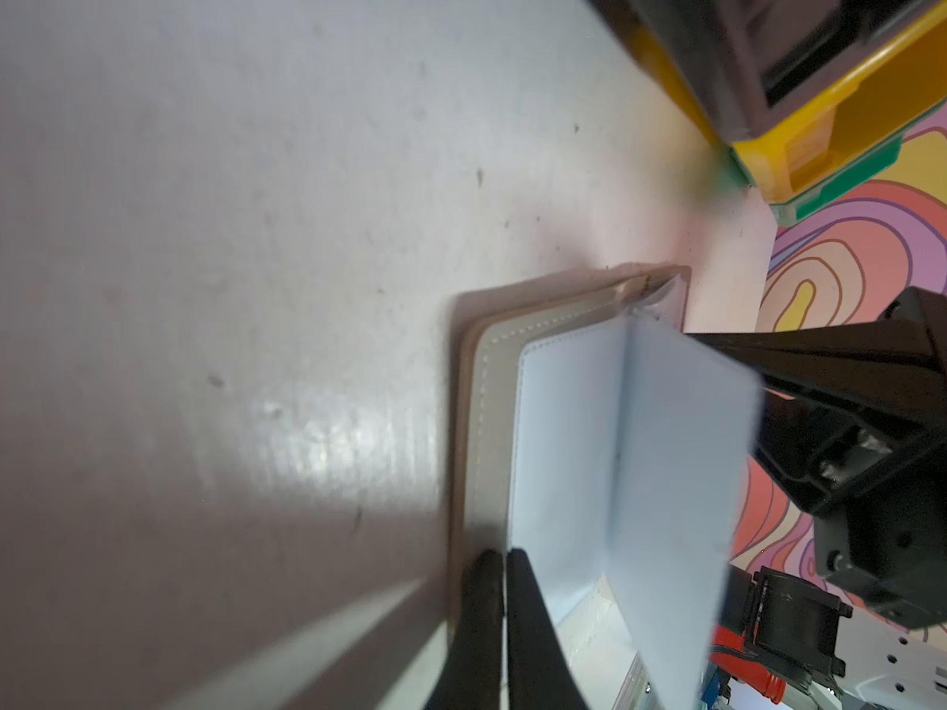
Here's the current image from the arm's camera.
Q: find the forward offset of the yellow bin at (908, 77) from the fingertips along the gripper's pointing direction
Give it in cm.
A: The fingertips would draw level with the yellow bin at (908, 77) after a forward move of 12.8 centimetres.
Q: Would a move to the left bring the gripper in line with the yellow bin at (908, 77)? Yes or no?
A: No
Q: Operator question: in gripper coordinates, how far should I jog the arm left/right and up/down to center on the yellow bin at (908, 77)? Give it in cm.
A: To center the yellow bin at (908, 77) on the tool axis, the gripper moves 16.8 centimetres right and 10.8 centimetres up.
